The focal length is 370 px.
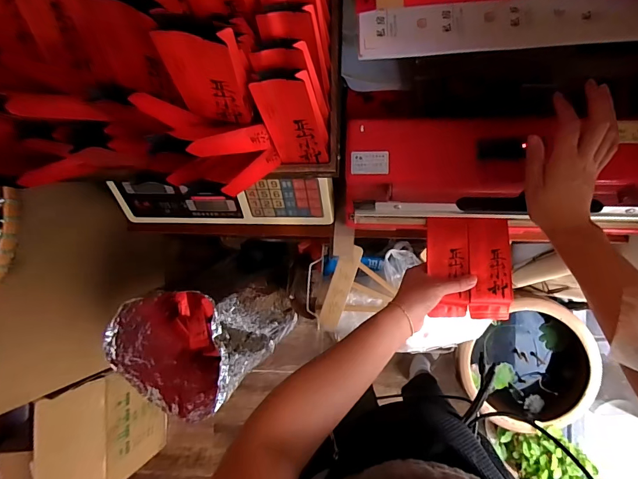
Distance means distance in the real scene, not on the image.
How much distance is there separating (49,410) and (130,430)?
0.968ft

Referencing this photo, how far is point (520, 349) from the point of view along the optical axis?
97.6 centimetres

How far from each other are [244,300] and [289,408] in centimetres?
61.6

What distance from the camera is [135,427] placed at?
4.051ft

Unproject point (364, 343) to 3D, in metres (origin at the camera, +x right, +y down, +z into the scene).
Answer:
(0.055, 0.121, 0.424)

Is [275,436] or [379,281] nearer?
[275,436]

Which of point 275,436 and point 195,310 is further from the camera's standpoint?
point 195,310

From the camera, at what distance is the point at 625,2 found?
14.19 inches

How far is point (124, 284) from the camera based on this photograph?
4.172ft

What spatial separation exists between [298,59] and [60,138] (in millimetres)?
231

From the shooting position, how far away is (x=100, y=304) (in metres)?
1.193

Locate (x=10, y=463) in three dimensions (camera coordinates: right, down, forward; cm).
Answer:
(-80.8, 59.4, 107.4)

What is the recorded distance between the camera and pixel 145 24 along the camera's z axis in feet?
0.917

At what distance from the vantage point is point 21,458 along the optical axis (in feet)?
3.594

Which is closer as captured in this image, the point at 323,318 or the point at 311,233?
the point at 311,233

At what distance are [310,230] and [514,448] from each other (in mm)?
847

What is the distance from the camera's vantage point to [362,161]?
48.4 centimetres

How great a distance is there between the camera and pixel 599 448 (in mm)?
948

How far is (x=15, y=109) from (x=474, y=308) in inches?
19.75

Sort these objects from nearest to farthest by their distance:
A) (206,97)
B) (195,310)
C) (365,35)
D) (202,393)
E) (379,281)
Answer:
(206,97)
(365,35)
(379,281)
(202,393)
(195,310)

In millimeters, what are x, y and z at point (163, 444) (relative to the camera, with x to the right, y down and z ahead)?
(-535, 719, 1358)

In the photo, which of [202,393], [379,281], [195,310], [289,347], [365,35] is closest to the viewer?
[365,35]

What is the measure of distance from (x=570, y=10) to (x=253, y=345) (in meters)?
0.930
